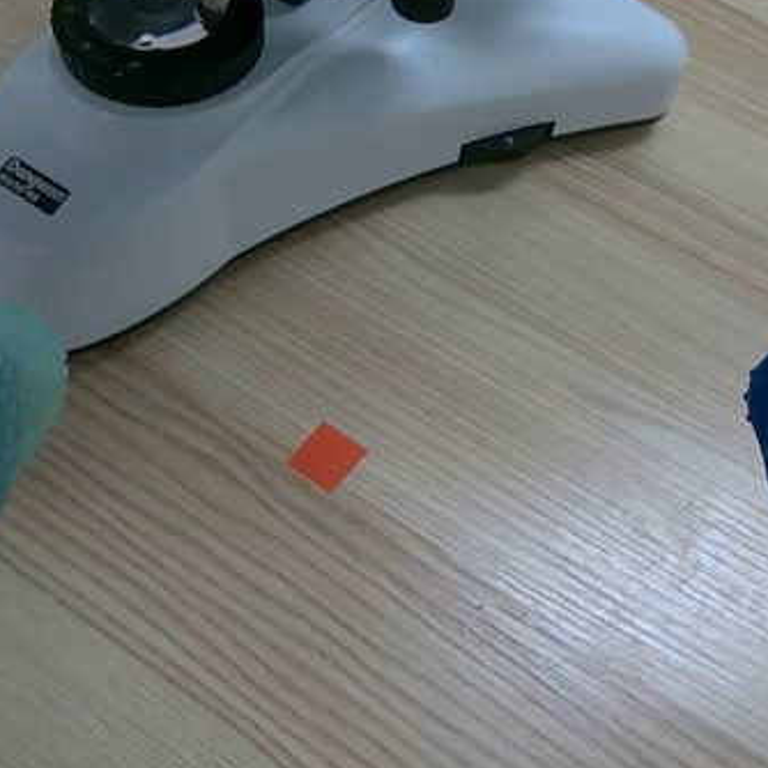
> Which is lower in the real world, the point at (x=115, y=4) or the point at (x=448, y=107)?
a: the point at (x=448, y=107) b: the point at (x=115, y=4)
a
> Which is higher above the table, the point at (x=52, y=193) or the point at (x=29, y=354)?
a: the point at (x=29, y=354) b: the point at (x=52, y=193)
a
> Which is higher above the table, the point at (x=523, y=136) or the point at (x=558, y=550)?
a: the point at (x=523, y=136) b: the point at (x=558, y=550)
a
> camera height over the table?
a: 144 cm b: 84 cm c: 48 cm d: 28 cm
d
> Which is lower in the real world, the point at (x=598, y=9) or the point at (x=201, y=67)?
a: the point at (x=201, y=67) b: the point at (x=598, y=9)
b
